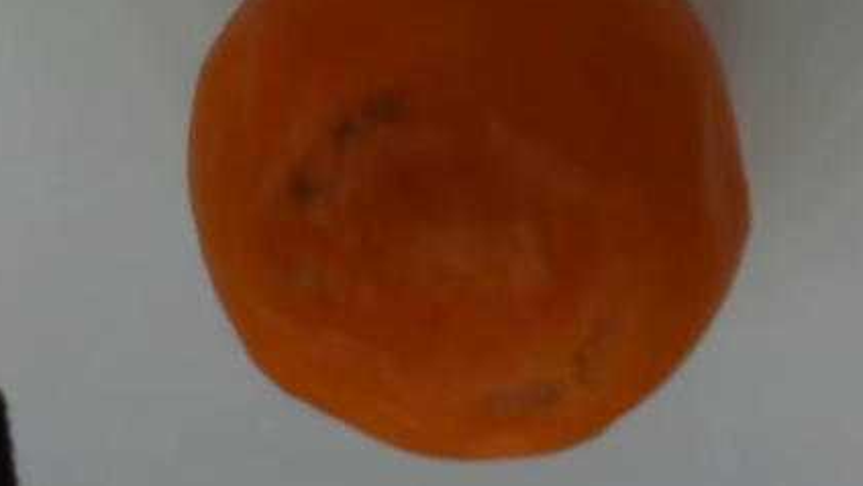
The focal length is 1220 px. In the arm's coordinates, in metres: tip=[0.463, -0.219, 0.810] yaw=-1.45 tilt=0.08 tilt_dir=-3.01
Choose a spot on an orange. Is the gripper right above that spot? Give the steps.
Orange: pixel (466, 168)
Going straight down, the gripper lands at: (445, 314)
Offset right in the image: about 0.002 m
Offset up in the image: about 0.016 m
Image right, in the arm's axes = (cos(yaw), sin(yaw)) = (cos(-1.45), sin(-1.45)) = (0.121, -0.993)
Image up, in the arm's axes = (-sin(yaw), cos(yaw)) = (0.993, 0.121)
Move = offset right * image right + offset up * image up = 0.002 * (0.121, -0.993) + 0.016 * (0.993, 0.121) = (0.016, 0.000) m
New position = tip + move = (0.463, -0.219) + (0.016, 0.000) = (0.479, -0.219) m
Length of the move = sqrt(0.016^2 + 0.000^2) = 0.016 m
Lined up (within 0.02 m)? 0.016 < 0.02, so yes
